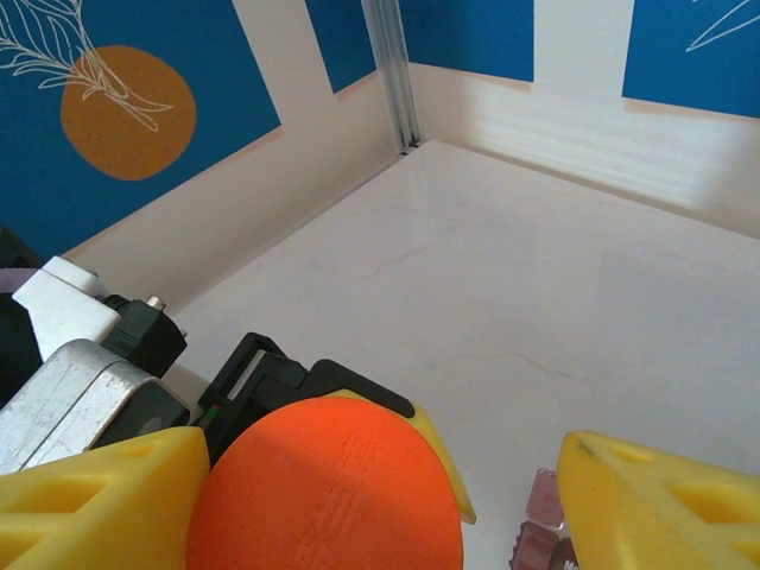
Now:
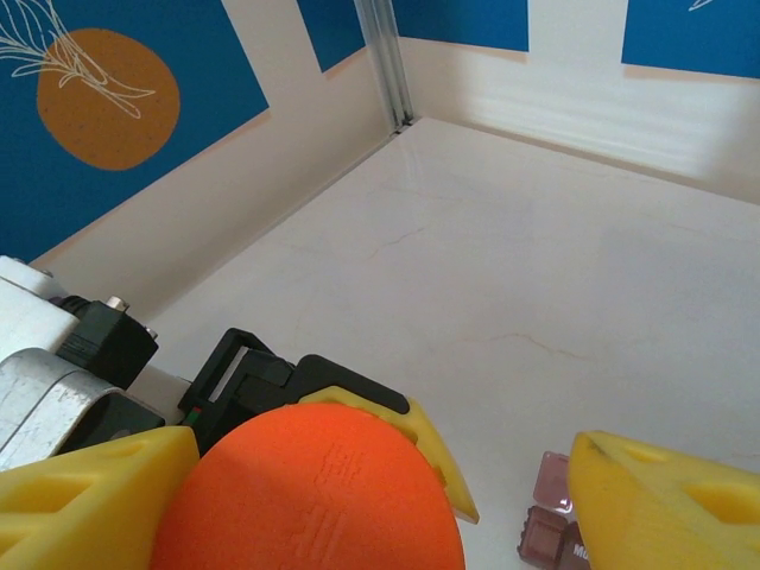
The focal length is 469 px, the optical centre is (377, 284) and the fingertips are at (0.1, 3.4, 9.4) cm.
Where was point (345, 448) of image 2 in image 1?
[362, 438]
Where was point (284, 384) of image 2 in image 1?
[298, 385]
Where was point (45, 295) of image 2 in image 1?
[91, 292]
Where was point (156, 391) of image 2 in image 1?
[181, 387]
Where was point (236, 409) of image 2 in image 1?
[253, 407]
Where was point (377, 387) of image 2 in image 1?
[385, 392]
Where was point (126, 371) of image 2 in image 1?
[160, 364]
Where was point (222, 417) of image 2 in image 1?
[239, 414]
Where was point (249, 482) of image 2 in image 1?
[277, 463]
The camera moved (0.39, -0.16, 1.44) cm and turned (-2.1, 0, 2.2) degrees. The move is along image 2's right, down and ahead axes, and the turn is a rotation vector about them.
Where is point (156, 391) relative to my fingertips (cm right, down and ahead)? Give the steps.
In image 1: (181, 387)
Lens distortion: small
With the camera's turn undone = (181, 387) rotated by (2.1, 0, -2.2) degrees = (186, 376)
Parallax in x = 186 − 156 = 30 px
Pixels from centre = 186 − 377 = -191 px
Depth = (focal length × move right − pixels from centre × move ahead) ÷ parallax = (469 × 0.39 − (-191) × 1.44) ÷ 30 = (182.91 − (-275.04)) ÷ 30 = 457.95 ÷ 30 = 15.3 cm
Right of the camera = (x − centre x) × depth ÷ focal length = (156 − 377) × 15.3 ÷ 469 = -7.2 cm
Down from the camera = (y − centre y) × depth ÷ focal length = (391 − 284) × 15.3 ÷ 469 = 3.5 cm
From the fingertips = (right, down, depth) − fingertips = (-7.2, 3.5, 15.3) − (0.1, 3.4, 9.4) = (-7.3, 0.1, 5.9) cm
Between the fingers? no
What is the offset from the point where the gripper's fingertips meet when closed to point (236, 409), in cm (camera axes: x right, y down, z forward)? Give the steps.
In image 1: (253, 407)
Lens distortion: small
With the camera's turn undone = (253, 407) rotated by (2.1, 0, -2.2) degrees = (259, 393)
Parallax in x = 259 − 236 = 23 px
Pixels from centre = 259 − 377 = -118 px
Depth = (focal length × move right − pixels from centre × move ahead) ÷ parallax = (469 × 0.39 − (-118) × 1.44) ÷ 23 = (182.91 − (-169.92)) ÷ 23 = 352.83 ÷ 23 = 15.3 cm
Right of the camera = (x − centre x) × depth ÷ focal length = (236 − 377) × 15.3 ÷ 469 = -4.6 cm
Down from the camera = (y − centre y) × depth ÷ focal length = (409 − 284) × 15.3 ÷ 469 = 4.1 cm
From the fingertips = (right, down, depth) − fingertips = (-4.6, 4.1, 15.3) − (0.1, 3.4, 9.4) = (-4.7, 0.7, 5.9) cm
Between the fingers? no
